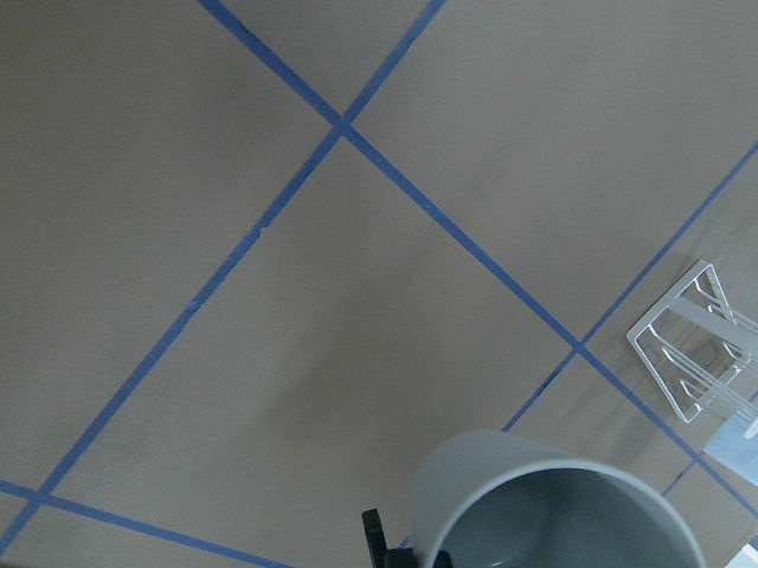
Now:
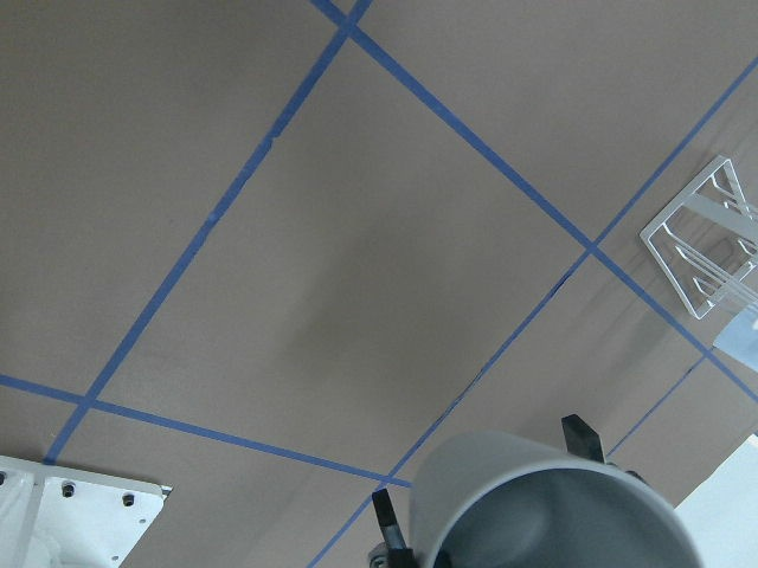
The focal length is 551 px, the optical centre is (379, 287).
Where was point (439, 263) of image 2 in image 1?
[425, 358]
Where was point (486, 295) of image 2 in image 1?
[471, 392]
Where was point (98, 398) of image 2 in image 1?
[52, 493]
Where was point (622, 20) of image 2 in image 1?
[605, 131]
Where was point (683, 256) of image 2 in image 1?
[670, 358]
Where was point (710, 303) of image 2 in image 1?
[697, 407]
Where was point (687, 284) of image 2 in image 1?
[675, 387]
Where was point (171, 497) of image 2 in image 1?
out of view
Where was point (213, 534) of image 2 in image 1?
out of view
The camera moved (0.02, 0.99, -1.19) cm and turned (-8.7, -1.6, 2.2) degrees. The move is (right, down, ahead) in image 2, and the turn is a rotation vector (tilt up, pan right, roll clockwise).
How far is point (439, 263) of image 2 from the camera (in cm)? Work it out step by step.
Match in image 1: (425, 358)
Lens distortion: small
Without the rotation = (425, 358) rotated by (8.7, 1.6, -2.2) degrees = (441, 272)
Parallax in y = 272 - 263 = 9 px, too small to triangulate
Estimated depth ≈ 57.3 cm
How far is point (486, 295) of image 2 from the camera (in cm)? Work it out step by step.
Match in image 1: (471, 392)
Lens distortion: small
Without the rotation = (471, 392) rotated by (8.7, 1.6, -2.2) degrees = (488, 304)
Parallax in y = 304 - 295 = 9 px, too small to triangulate
Estimated depth ≈ 62.3 cm
